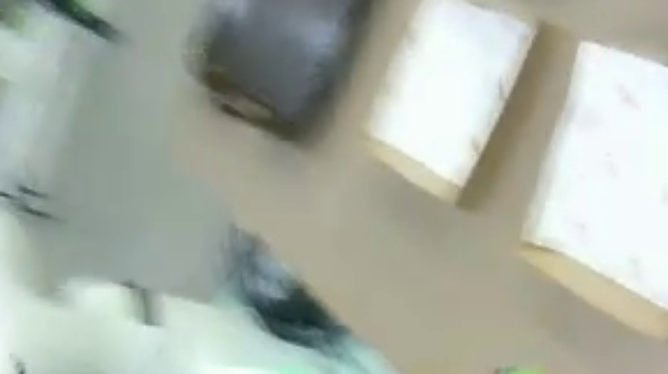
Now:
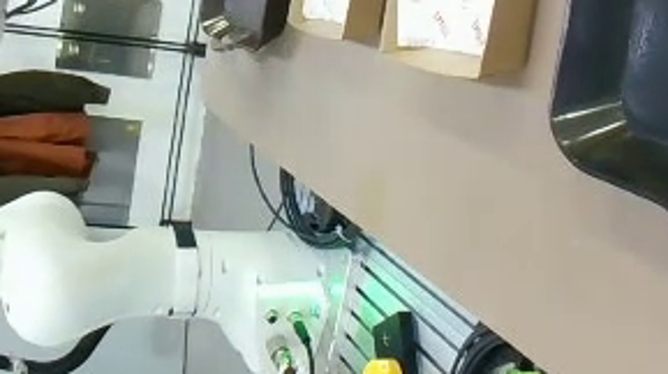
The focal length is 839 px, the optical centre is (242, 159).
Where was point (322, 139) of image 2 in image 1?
[369, 276]
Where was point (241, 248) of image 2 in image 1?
[200, 325]
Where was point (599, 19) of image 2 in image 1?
out of view
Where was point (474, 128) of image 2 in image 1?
[605, 359]
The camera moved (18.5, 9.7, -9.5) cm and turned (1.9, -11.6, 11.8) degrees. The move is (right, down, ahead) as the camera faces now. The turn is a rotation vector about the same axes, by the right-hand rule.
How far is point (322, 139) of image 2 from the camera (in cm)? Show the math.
Same point in image 1: (369, 276)
Lens distortion: small
Without the rotation = (369, 276) rotated by (-1.9, 11.6, -11.8) degrees = (577, 263)
Shift in x = 577 − 322 = 255 px
Pixels from centre = 577 − 242 = 335 px
Depth = (focal length × move right − pixels from centre × move ahead) ÷ shift = (839 × 18.5 − 335 × (-9.5)) ÷ 255 = (15521.5 − (-3182.5)) ÷ 255 = 18704 ÷ 255 = 73.3 cm
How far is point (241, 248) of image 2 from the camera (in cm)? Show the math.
Same point in image 1: (200, 325)
Lens distortion: small
Without the rotation = (200, 325) rotated by (-1.9, 11.6, -11.8) degrees = (409, 344)
Shift in x = 409 − 241 = 168 px
Pixels from centre = 409 − 242 = 167 px
Depth = (focal length × move right − pixels from centre × move ahead) ÷ shift = (839 × 18.5 − 167 × (-9.5)) ÷ 168 = (15521.5 − (-1586.5)) ÷ 168 = 17108 ÷ 168 = 101.8 cm
